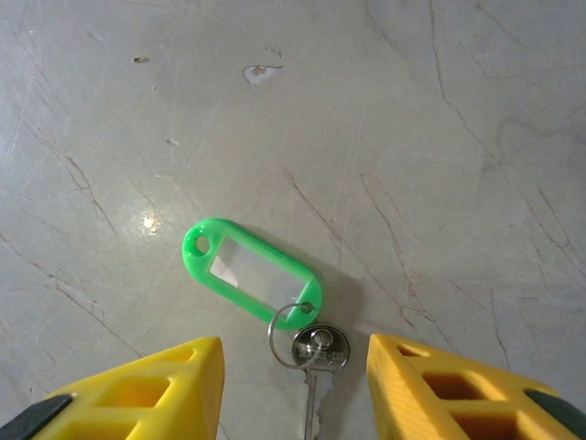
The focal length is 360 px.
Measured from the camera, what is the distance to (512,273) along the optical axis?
10.3 centimetres

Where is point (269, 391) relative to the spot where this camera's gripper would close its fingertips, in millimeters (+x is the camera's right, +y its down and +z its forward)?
(-8, 21, 26)

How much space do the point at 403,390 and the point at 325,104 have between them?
0.079 m

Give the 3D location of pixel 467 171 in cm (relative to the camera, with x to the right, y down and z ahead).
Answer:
(5.1, -1.4, 10.2)

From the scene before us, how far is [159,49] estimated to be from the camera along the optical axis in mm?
114

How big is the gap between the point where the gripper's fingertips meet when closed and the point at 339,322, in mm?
24

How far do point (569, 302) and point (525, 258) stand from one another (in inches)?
0.68

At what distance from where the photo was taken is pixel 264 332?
0.117 meters

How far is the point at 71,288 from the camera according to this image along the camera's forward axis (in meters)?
0.128

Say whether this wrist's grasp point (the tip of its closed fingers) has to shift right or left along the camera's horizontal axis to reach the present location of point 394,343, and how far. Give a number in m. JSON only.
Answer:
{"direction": "right", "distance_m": 0.023}

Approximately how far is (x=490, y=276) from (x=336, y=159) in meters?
0.056

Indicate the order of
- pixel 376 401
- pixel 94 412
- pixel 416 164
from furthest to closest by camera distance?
pixel 416 164 > pixel 376 401 > pixel 94 412

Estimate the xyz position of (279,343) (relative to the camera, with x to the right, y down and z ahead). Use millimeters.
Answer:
(-3, 39, 116)

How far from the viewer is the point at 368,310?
11.0cm

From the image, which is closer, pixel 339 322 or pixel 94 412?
pixel 94 412

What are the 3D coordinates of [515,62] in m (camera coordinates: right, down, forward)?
(0.062, -0.043, 0.097)

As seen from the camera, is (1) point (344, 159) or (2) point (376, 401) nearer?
(2) point (376, 401)

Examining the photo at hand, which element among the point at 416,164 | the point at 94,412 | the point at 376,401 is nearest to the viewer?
the point at 94,412

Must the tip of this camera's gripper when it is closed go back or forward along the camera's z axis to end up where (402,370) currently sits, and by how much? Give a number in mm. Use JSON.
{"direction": "back", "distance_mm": 22}

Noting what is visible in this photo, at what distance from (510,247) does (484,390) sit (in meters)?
0.052

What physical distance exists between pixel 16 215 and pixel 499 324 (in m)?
0.165

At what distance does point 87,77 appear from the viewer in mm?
119

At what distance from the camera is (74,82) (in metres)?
0.120

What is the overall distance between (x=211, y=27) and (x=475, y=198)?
0.094 m

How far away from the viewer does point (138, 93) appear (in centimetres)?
11.7

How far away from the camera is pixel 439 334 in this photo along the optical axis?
107 millimetres

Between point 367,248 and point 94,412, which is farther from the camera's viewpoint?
point 367,248
